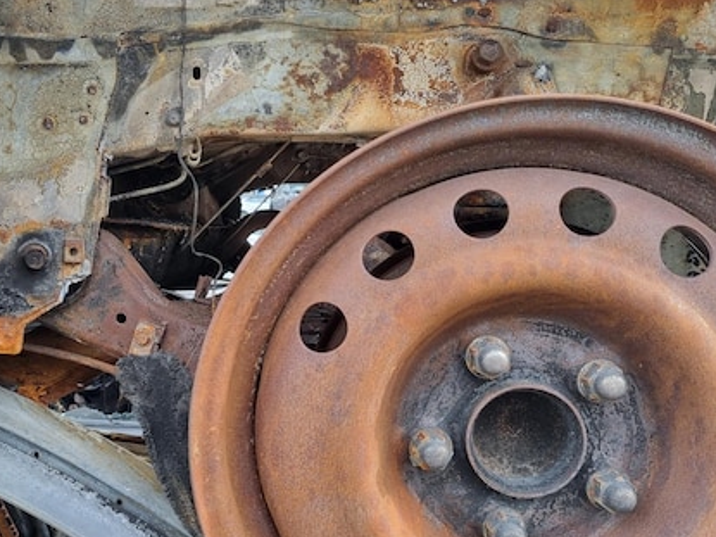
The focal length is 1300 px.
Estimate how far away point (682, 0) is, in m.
0.786
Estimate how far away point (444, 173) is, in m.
0.752
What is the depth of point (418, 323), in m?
0.719
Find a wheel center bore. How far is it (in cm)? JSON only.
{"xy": [525, 441], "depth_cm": 76.3}
